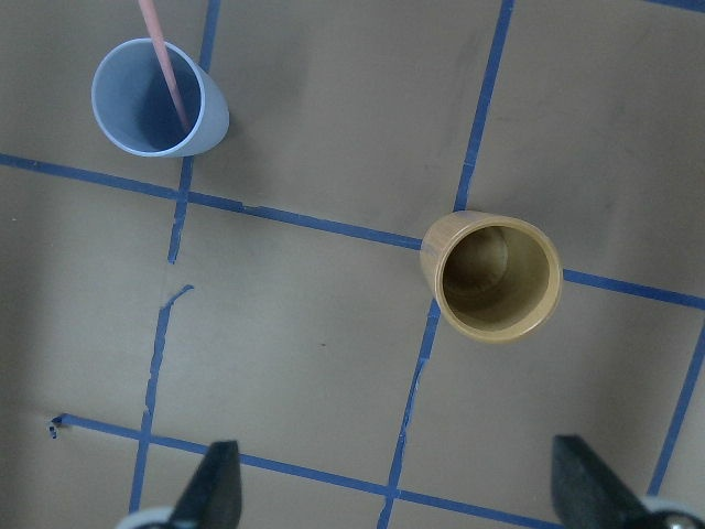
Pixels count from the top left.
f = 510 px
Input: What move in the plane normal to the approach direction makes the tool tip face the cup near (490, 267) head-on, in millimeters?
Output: 104 millimetres right, 24 millimetres up
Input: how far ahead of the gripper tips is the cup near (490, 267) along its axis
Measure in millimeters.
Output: 284 millimetres
